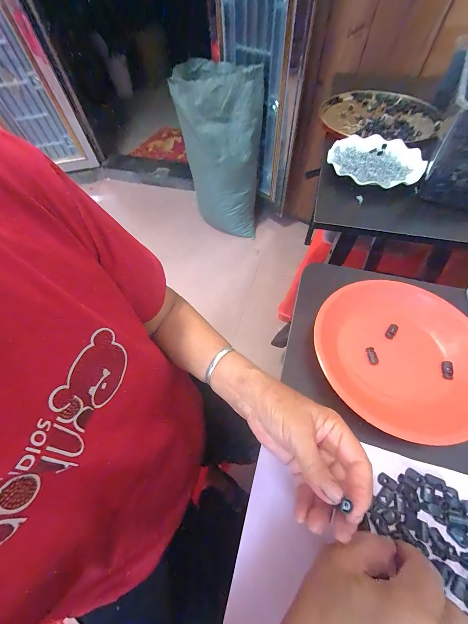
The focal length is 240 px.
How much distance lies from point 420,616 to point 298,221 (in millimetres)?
1572

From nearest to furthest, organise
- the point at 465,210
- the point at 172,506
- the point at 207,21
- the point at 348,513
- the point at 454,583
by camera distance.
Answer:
the point at 348,513 < the point at 454,583 < the point at 172,506 < the point at 465,210 < the point at 207,21

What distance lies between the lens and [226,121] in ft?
3.71

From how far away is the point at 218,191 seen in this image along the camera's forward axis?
4.464 ft

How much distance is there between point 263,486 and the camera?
0.24 meters

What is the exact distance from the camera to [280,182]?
4.569 ft

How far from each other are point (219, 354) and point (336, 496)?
6.94 inches

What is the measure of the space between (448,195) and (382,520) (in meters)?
0.54

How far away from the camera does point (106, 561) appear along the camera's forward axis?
0.873 feet

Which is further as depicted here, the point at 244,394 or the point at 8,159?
the point at 244,394

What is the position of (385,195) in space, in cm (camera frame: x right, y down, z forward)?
(29.5, -22.7, 46.8)

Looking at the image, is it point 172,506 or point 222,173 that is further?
point 222,173

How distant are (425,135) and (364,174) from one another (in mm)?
308

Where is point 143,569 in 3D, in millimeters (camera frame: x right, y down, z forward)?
(-117, 333, 311)

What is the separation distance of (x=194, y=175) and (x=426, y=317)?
4.475 ft

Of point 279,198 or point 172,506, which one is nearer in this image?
point 172,506

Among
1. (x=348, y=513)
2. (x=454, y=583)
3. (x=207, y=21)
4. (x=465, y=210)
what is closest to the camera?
(x=348, y=513)

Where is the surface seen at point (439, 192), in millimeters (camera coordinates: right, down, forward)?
(386, -225, 452)

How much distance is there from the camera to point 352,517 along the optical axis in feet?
0.56

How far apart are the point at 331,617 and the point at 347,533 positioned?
0.04 meters

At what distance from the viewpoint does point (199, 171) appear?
130.7 cm

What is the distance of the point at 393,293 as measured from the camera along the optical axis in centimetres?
32.6

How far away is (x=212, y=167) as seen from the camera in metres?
1.28
